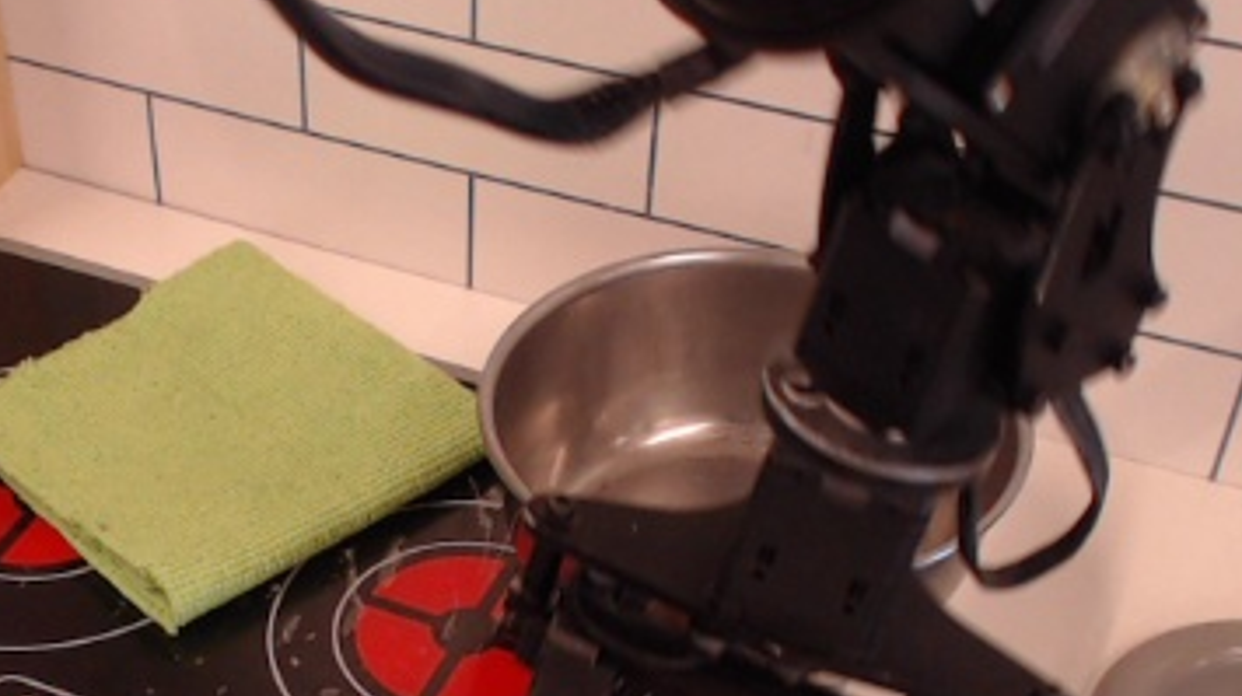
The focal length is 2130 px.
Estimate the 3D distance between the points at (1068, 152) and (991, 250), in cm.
2.5
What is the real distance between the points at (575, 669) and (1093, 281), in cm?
11.3
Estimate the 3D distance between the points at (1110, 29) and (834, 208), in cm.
6.3
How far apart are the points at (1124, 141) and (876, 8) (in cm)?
7.7
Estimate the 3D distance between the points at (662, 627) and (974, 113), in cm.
13.9
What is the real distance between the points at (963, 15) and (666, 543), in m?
0.132
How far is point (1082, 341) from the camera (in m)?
0.332
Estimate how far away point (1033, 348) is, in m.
0.320
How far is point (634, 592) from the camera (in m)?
0.401
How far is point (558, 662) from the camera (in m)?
0.386
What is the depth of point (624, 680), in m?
0.395
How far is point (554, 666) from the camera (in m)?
0.386
